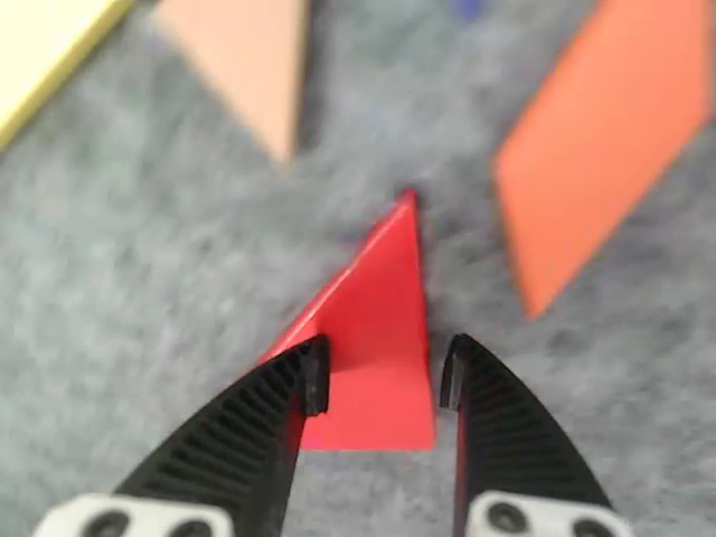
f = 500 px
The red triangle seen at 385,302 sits 115 mm from the camera.
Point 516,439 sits 91 mm from the camera.
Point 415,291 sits 113 mm from the camera.
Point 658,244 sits 106 mm from the camera.
